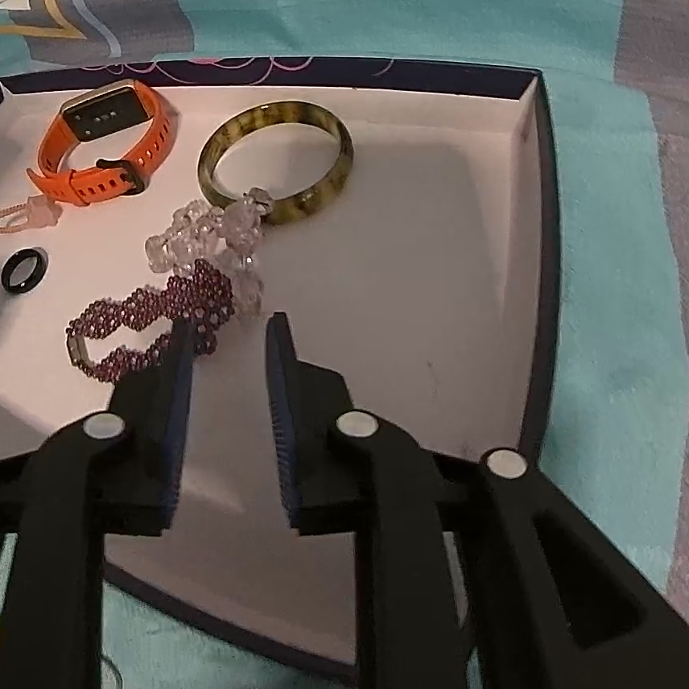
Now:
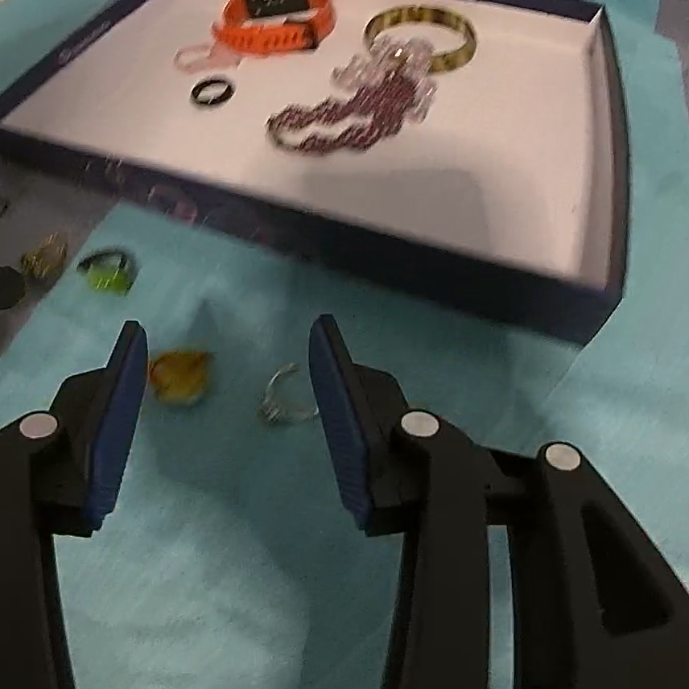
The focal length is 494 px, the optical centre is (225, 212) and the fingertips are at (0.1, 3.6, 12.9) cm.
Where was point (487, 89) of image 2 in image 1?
[368, 228]
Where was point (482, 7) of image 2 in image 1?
[361, 94]
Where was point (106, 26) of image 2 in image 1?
out of view
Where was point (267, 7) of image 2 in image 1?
[97, 125]
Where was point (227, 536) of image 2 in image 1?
out of view
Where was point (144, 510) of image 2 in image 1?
out of view
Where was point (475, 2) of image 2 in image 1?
[351, 90]
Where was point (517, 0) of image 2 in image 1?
[409, 80]
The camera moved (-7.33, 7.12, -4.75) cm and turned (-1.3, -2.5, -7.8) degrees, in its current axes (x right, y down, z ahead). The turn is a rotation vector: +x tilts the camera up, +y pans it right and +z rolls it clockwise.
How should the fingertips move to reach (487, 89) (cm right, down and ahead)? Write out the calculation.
Same point in image 1: (368, 228)
Lens distortion: too large to triangulate
Depth ~ 20.5 cm
Right of the camera ~ 12.4 cm
Down from the camera ~ -5.8 cm
From the fingertips = (right, down, depth) - fingertips = (12.4, -5.8, 20.5) - (0.1, 3.6, 12.9) = (12.3, -9.4, 7.6) cm
Is that point where the fingertips would close? no
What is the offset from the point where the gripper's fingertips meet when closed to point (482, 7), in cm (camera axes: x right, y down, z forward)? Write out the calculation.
Same point in image 1: (361, 94)
Lens distortion: too large to triangulate
Depth ~ 22.9 cm
Right of the camera ~ 14.2 cm
Down from the camera ~ -11.3 cm
From the fingertips = (right, down, depth) - fingertips = (14.2, -11.3, 22.9) - (0.1, 3.6, 12.9) = (14.1, -14.9, 10.0) cm
Is that point where the fingertips would close? no
